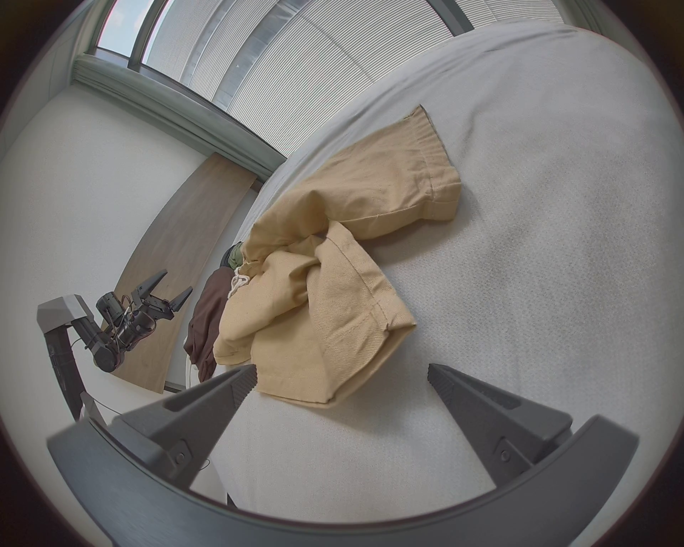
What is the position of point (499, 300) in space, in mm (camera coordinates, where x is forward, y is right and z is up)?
(75, 79, -13)

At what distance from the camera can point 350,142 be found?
1.076 feet

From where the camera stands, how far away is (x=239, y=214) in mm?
1126

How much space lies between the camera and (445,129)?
149 millimetres

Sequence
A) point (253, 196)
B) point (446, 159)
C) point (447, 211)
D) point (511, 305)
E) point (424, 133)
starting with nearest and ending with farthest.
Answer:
1. point (511, 305)
2. point (447, 211)
3. point (446, 159)
4. point (424, 133)
5. point (253, 196)

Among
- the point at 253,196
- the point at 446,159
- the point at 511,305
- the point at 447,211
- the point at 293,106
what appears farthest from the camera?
the point at 253,196

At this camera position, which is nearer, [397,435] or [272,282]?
[397,435]

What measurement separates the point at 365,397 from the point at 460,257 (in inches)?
4.16

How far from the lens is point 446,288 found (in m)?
0.099

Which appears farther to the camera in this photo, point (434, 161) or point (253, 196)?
point (253, 196)

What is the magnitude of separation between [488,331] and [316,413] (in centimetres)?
13.3

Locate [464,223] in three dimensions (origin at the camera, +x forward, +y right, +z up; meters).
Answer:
(0.104, 0.079, 0.033)

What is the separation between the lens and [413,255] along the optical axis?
0.126 meters

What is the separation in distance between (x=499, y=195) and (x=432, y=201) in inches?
1.80

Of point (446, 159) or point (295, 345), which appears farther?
point (295, 345)

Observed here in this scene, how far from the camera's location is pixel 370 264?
0.107m

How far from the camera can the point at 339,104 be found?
0.864 meters

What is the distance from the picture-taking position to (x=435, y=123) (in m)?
0.165

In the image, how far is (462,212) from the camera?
0.107 metres

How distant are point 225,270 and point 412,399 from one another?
0.593 m

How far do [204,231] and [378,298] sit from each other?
118.6 centimetres

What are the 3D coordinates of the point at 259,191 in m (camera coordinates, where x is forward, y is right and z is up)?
(1.277, -0.631, 0.627)

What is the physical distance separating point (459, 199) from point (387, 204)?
53mm
